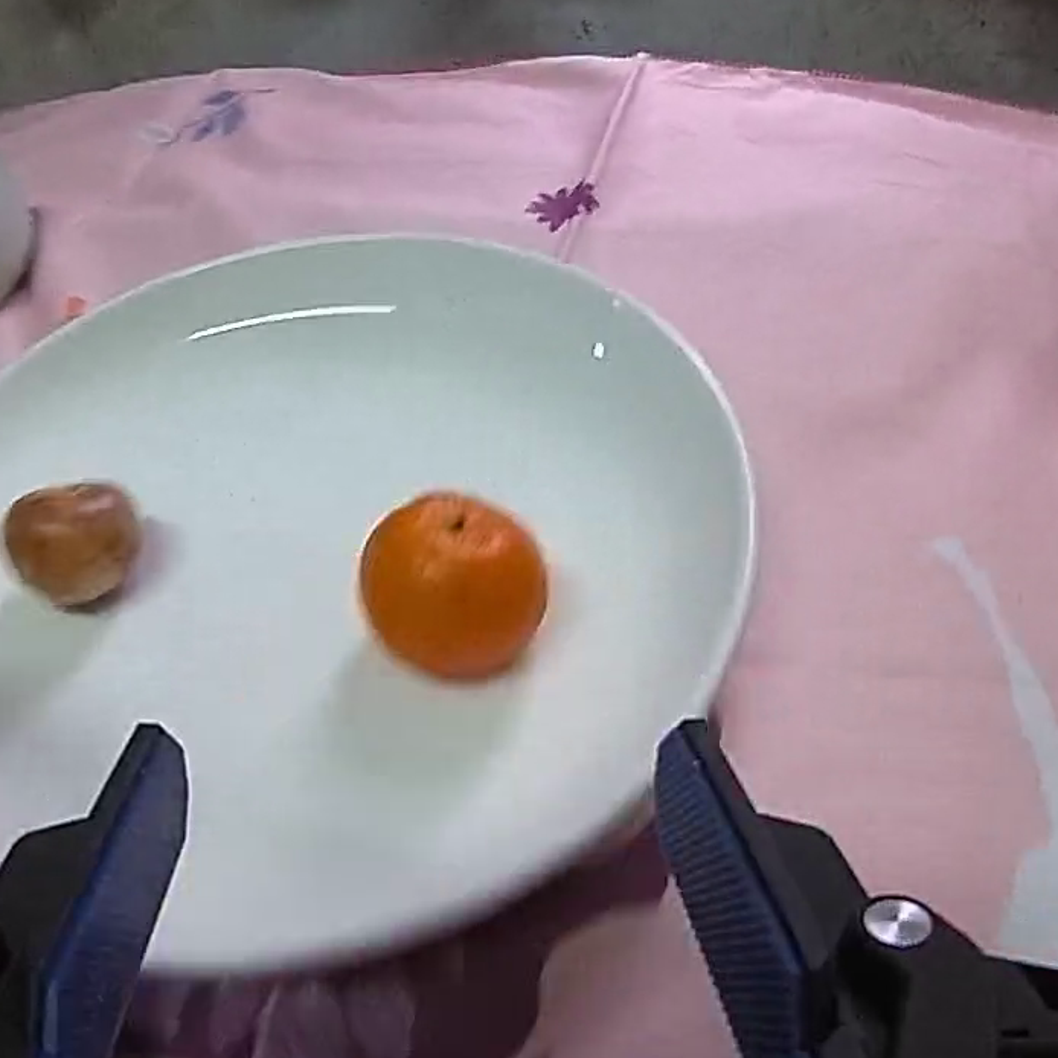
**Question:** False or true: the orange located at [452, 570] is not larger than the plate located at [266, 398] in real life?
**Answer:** true

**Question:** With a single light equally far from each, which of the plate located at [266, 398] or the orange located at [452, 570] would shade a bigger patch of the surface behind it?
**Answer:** the plate

